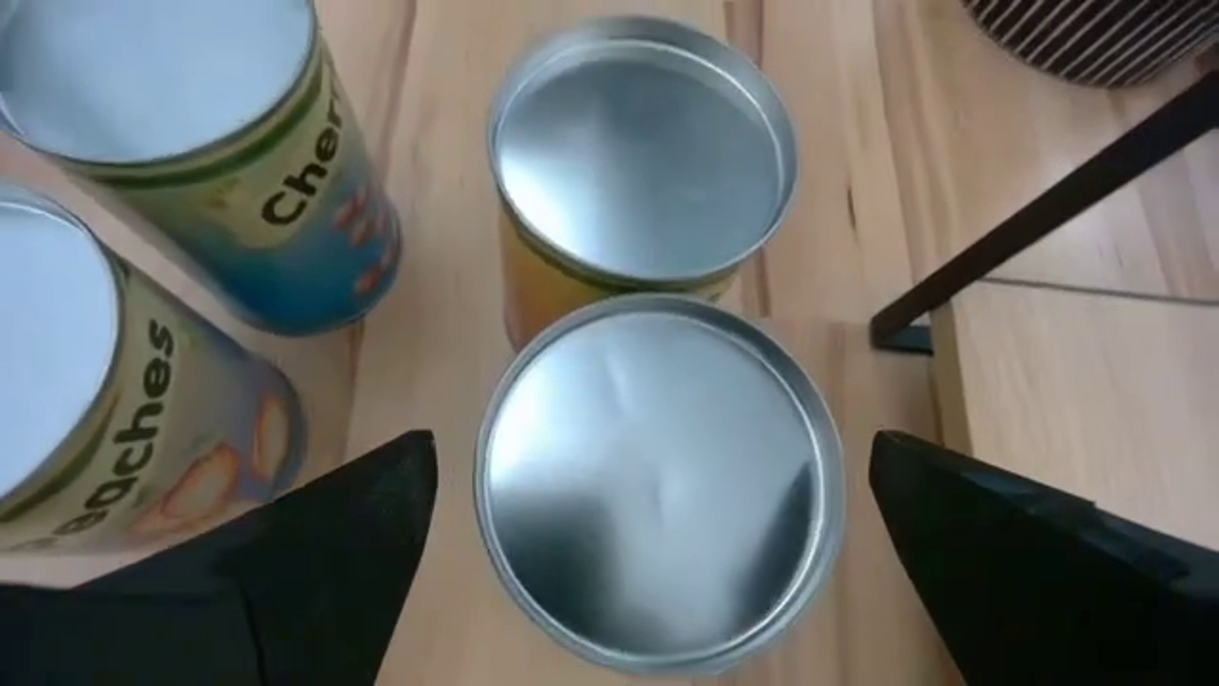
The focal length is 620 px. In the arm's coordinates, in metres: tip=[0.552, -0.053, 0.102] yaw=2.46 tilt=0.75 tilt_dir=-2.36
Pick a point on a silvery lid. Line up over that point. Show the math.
Silvery lid: at (658, 473)
Spot straight below the gripper: (666, 453)
Offset right in the image ~ -0.001 m
Offset up in the image ~ -0.003 m
Image right, in the arm's axes = (cos(yaw), sin(yaw)) = (cos(2.46), sin(2.46)) = (-0.777, 0.630)
Image up, in the arm's axes = (-sin(yaw), cos(yaw)) = (-0.630, -0.777)
Move = offset right * image right + offset up * image up = -0.001 * (-0.777, 0.630) + (-0.003) * (-0.630, -0.777) = (0.003, 0.002) m
Target = tip + move = (0.552, -0.053) + (0.003, 0.002) = (0.555, -0.051) m
Distance to move = sqrt(0.003**2 + 0.002**2) = 0.004 m
Lined up before moving (within 0.02 m)? 0.004 < 0.02, so yes
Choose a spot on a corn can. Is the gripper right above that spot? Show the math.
Corn can: at (640, 140)
Spot straight below the gripper: (666, 453)
Offset right in the image ~ -0.004 m
Offset up in the image ~ 0.069 m
Image right, in the arm's axes = (cos(yaw), sin(yaw)) = (cos(2.46), sin(2.46)) = (-0.777, 0.630)
Image up, in the arm's axes = (-sin(yaw), cos(yaw)) = (-0.630, -0.777)
Move = offset right * image right + offset up * image up = -0.004 * (-0.777, 0.630) + 0.069 * (-0.630, -0.777) = (-0.040, -0.056) m
Target = tip + move = (0.552, -0.053) + (-0.040, -0.056) = (0.512, -0.109) m
Distance to move = sqrt((-0.040)**2 + (-0.056)**2) = 0.069 m
Lined up (within 0.02 m)? 0.069 >= 0.02, so no
